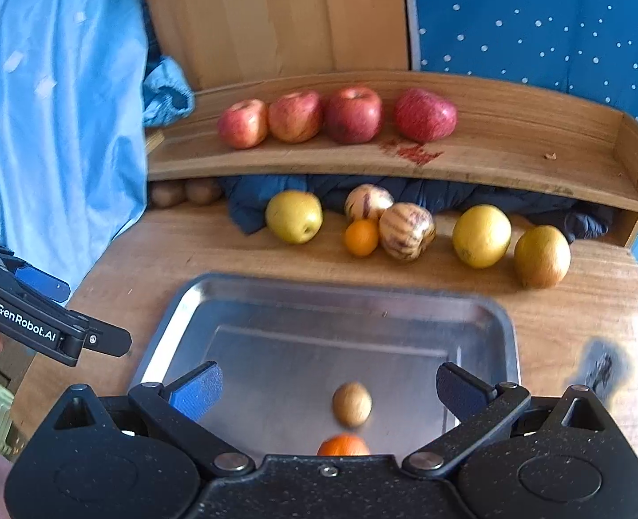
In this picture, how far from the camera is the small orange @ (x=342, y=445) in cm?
around 16.9 cm

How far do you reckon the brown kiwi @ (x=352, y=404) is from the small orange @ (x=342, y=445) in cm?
around 3.0 cm

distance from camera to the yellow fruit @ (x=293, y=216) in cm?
around 31.0 cm

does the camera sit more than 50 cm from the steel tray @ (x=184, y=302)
no

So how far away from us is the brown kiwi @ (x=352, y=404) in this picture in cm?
around 19.3 cm

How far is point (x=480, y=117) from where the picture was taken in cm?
around 32.6 cm

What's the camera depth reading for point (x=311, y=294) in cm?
around 27.6 cm

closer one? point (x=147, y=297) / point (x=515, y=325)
point (x=515, y=325)

